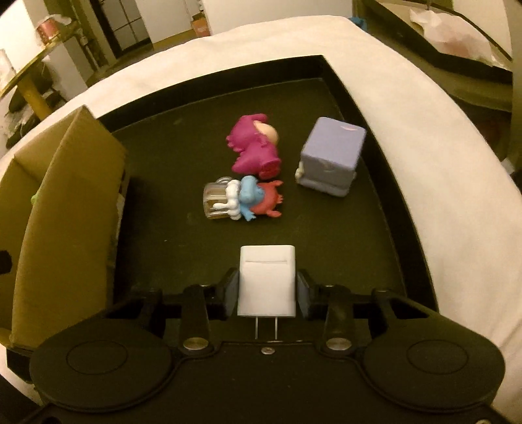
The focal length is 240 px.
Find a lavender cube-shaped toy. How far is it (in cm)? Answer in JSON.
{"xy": [330, 156], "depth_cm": 14.7}
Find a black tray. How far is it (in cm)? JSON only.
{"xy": [348, 103], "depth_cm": 19.7}
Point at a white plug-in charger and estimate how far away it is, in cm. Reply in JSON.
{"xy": [267, 280], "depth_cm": 12.4}
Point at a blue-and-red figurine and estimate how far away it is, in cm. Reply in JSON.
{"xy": [245, 197], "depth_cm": 16.4}
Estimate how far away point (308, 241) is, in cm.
16.1
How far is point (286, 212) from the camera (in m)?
0.17
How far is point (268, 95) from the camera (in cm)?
24.7
